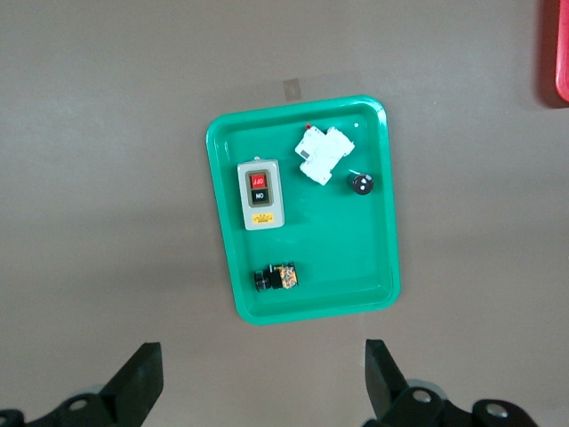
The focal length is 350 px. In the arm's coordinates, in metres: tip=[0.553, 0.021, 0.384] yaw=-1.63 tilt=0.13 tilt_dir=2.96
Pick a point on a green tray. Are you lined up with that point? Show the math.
Green tray: at (336, 235)
Where the gripper would land: (283, 210)
Error right in the picture ≈ 0.083 m
Error up in the picture ≈ -0.052 m
Picture right, in the arm's axes = (cos(yaw), sin(yaw)) = (cos(-1.63), sin(-1.63)) = (-0.059, -0.998)
Picture up, in the arm's axes = (-sin(yaw), cos(yaw)) = (0.998, -0.059)
Move = error right × picture right + error up × picture up = 0.083 × (-0.059, -0.998) + (-0.052) × (0.998, -0.059) = (-0.057, -0.080) m
Goal = tip + move = (0.553, 0.021) + (-0.057, -0.080) = (0.496, -0.059) m
Distance to move = √((-0.057)² + (-0.080)²) = 0.098 m
Lined up (within 0.02 m)? 0.098 ≥ 0.02, so no
